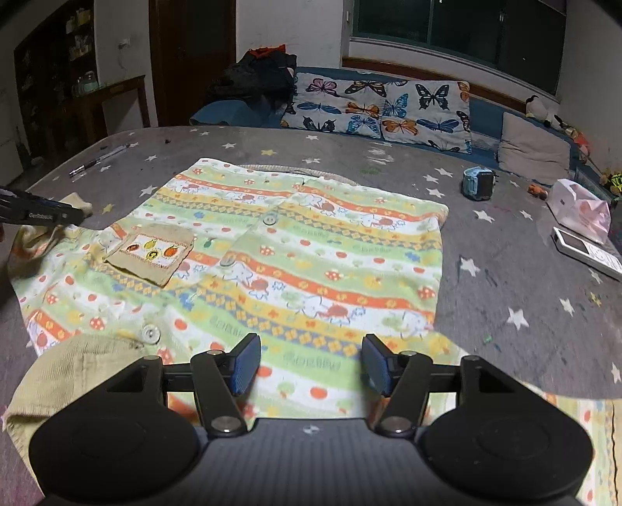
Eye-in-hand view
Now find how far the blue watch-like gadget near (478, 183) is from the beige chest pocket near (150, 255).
The distance of the beige chest pocket near (150, 255) from the blue watch-like gadget near (478, 183) is about 0.402 meters.
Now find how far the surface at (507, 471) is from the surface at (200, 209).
The distance of the surface at (200, 209) from the surface at (507, 471) is about 0.327 meters.
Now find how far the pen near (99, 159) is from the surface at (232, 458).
The distance of the surface at (232, 458) from the pen near (99, 159) is about 0.631 meters.
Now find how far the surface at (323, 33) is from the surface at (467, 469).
The distance of the surface at (467, 469) from the surface at (323, 33) is about 2.221 meters.
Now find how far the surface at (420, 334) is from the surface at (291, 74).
The distance of the surface at (291, 74) from the surface at (420, 334) is about 1.904 meters.
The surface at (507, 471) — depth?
In this image, the depth of the surface at (507, 471) is roughly 0.034 meters.
